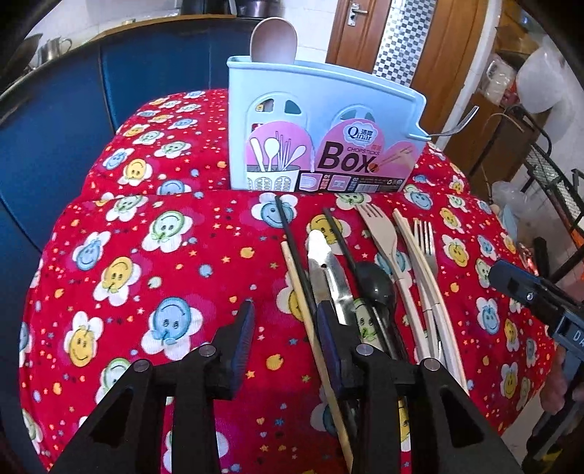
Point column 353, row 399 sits 6.5 centimeters from the camera.
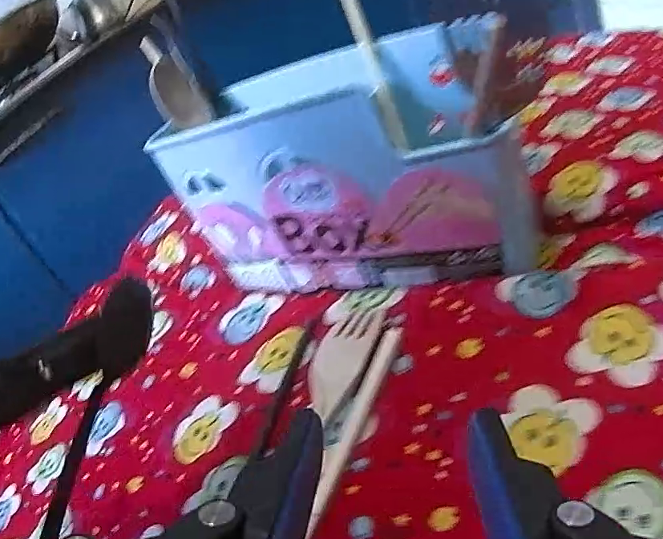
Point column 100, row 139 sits 71.2 centimeters from the camera.
